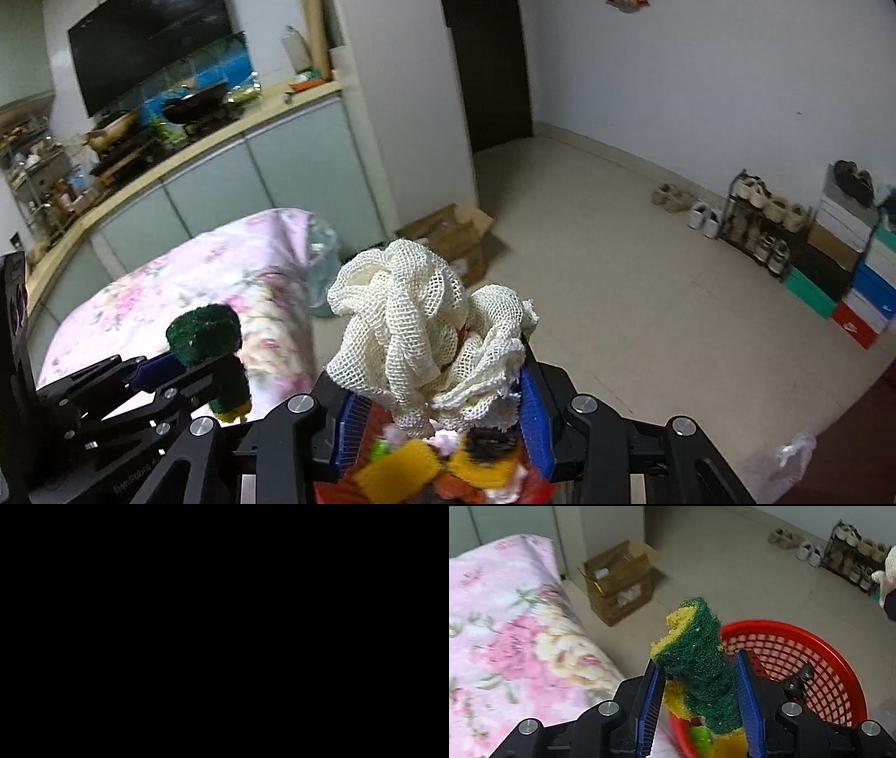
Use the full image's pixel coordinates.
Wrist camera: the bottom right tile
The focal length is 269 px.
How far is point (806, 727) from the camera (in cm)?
6.7
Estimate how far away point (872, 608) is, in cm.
135.8
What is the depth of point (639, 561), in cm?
110.4
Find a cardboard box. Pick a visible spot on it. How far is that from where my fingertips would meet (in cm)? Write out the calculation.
Where the fingertips would meet: pixel (696, 663), depth ~ 13.1 cm
Cardboard box: pixel (619, 583), depth ~ 104.8 cm
Forward = object depth - fingertip depth = 104.8 - 13.1 = 91.7 cm
Right of the fingertips ~ -31.0 cm
Down from the fingertips ~ -7.5 cm
Straight-line distance = sqrt(forward**2 + right**2 + down**2) = sqrt(91.7**2 + (-31.0)**2 + (-7.5)**2) = 97.1 cm
